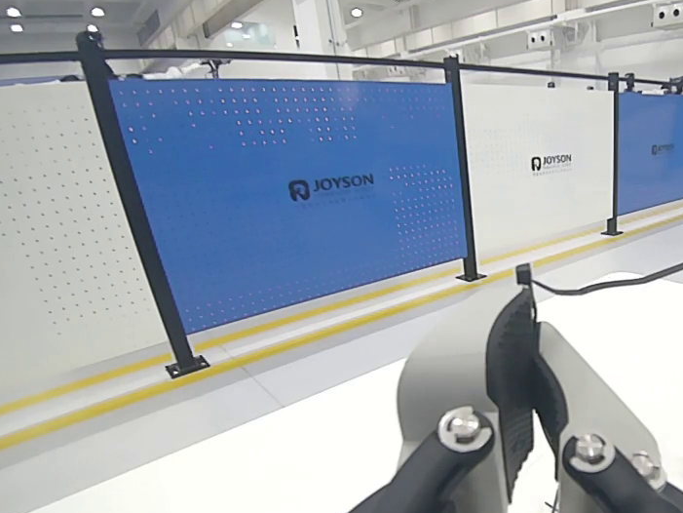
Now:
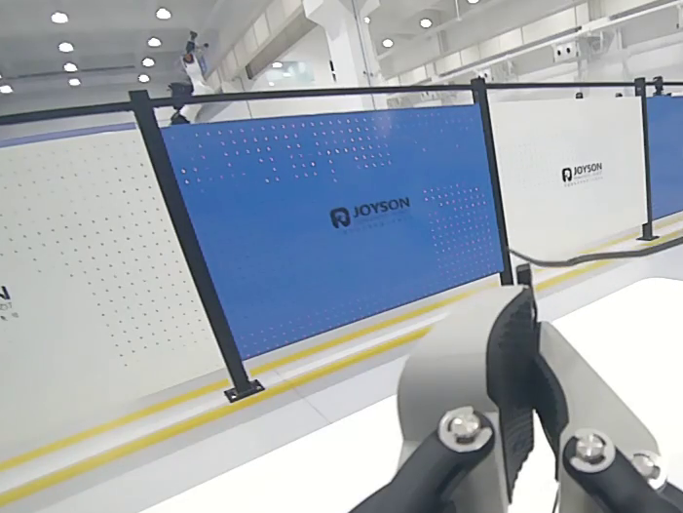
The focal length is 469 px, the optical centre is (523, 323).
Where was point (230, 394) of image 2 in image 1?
[172, 369]
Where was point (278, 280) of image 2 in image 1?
[231, 252]
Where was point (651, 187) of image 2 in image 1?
[618, 183]
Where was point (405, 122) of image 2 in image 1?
[373, 96]
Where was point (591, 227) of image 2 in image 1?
[557, 219]
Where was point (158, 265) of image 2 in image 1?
[99, 229]
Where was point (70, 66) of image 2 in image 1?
[13, 11]
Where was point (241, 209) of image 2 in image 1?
[193, 174]
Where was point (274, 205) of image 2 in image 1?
[230, 173]
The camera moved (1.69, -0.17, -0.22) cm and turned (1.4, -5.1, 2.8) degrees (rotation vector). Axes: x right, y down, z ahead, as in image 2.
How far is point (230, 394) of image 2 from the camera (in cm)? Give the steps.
Same point in image 1: (172, 369)
Lens distortion: too large to triangulate
Estimated depth ≈ 186.9 cm
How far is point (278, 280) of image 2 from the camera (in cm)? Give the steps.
Same point in image 1: (231, 252)
Lens distortion: too large to triangulate
Estimated depth ≈ 192.7 cm
